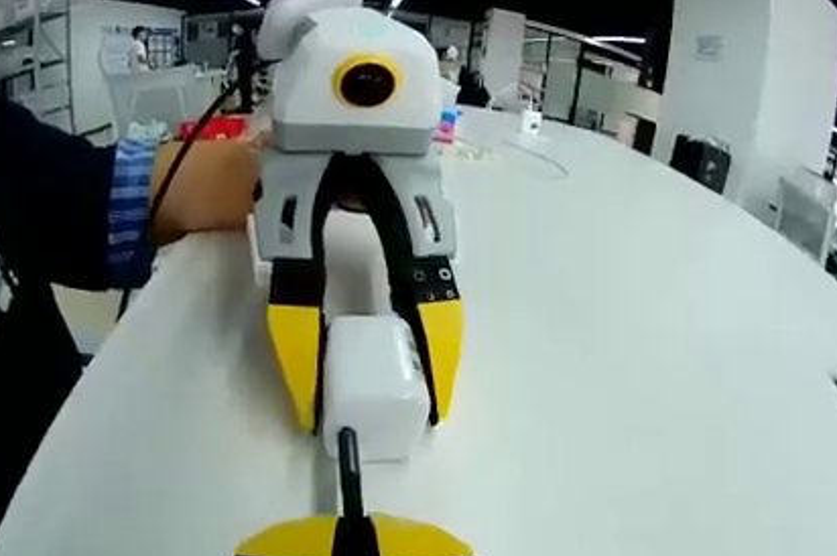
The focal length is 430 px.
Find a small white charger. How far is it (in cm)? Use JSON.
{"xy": [374, 382], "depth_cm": 14.6}
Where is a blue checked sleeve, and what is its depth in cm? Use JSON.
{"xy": [131, 252], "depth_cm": 31.0}
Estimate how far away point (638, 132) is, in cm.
294.6
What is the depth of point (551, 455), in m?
0.16
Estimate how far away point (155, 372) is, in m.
0.19
